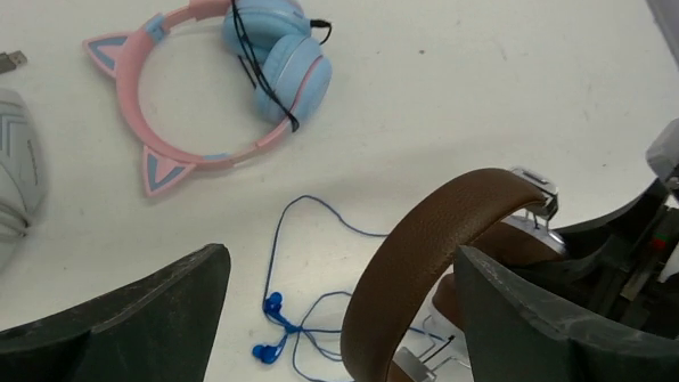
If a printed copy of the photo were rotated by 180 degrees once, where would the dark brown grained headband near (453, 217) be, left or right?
left
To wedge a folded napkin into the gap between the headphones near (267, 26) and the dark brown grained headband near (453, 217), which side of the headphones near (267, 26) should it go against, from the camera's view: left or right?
right
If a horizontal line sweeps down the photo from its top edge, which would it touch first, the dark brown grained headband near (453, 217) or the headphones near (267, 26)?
the headphones
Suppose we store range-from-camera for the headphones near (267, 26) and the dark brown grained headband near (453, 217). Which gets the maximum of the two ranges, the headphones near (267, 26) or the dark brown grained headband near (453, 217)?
the headphones
